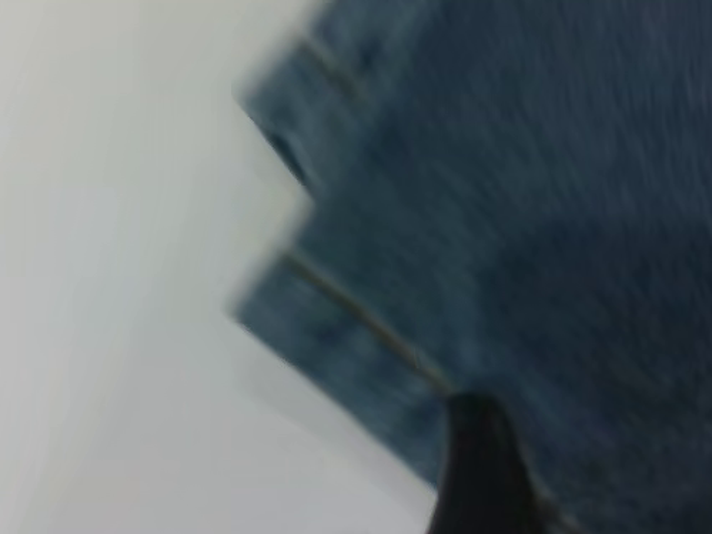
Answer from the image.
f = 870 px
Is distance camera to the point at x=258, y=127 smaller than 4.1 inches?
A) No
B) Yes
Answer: A
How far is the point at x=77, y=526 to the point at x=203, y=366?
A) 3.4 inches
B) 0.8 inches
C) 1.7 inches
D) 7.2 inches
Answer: C
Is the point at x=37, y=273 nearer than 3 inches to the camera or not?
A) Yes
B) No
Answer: B
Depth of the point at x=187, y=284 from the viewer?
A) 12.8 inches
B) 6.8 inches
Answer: B
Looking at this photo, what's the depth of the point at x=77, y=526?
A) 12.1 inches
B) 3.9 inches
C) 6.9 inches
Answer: C
